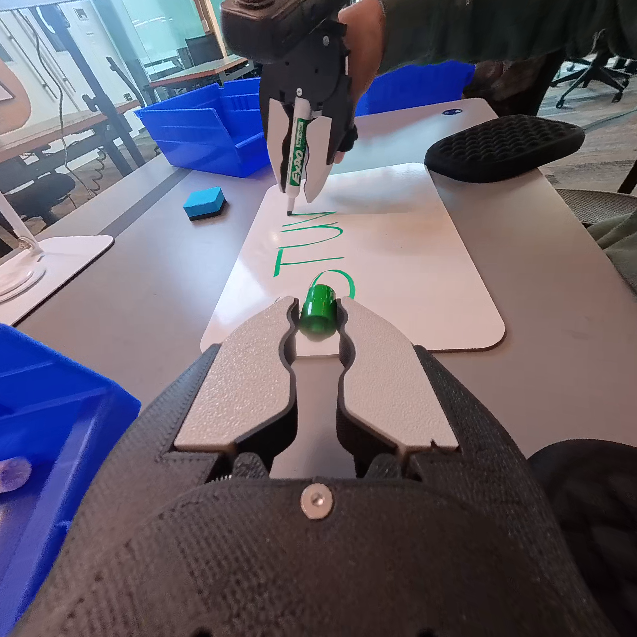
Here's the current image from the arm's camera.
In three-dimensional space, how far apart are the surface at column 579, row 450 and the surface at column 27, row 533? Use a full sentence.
The 3D distance between the surface at column 579, row 450 and the surface at column 27, row 533 comes to 23.5 centimeters.
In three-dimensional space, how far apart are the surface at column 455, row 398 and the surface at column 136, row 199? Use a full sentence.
The 3D distance between the surface at column 455, row 398 and the surface at column 136, row 199 comes to 61.2 centimeters.
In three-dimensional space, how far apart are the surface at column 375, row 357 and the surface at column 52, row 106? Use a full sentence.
The 3D distance between the surface at column 375, row 357 and the surface at column 52, row 106 comes to 583.9 centimeters.
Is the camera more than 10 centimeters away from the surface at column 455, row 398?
no
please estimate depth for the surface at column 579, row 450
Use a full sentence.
In camera coordinates, the surface at column 579, row 450 has a depth of 12.1 centimeters.
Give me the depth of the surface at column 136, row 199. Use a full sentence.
Relative to the camera, the surface at column 136, row 199 sits at a depth of 49.4 centimeters.
